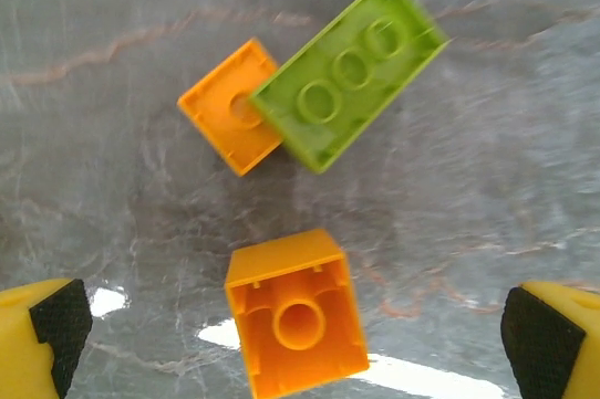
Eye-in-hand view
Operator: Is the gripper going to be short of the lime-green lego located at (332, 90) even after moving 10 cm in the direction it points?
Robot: No
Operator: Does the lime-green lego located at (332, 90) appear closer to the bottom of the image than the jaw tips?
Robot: No
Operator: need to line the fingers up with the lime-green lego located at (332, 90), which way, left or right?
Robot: right
